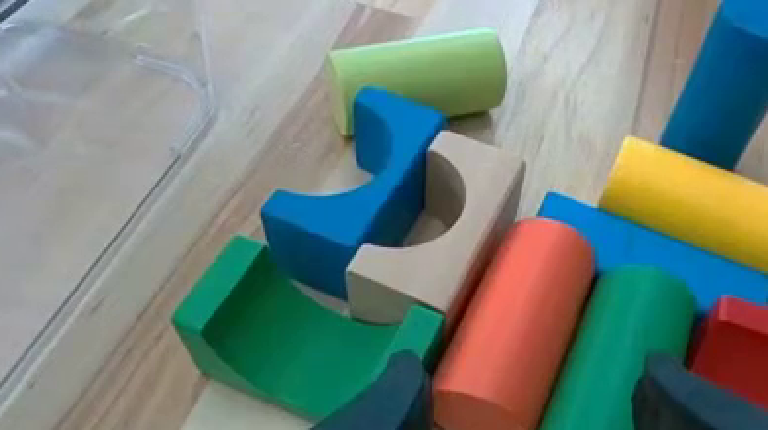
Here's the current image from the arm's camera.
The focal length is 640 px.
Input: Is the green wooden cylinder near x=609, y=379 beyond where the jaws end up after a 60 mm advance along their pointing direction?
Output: no
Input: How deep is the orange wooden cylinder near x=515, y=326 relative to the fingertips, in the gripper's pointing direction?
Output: around 47 mm
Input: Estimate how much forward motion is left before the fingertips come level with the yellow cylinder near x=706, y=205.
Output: around 99 mm
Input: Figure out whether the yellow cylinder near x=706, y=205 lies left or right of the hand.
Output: right
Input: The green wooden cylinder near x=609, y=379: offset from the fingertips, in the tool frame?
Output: right by 23 mm, down by 20 mm, forward by 39 mm
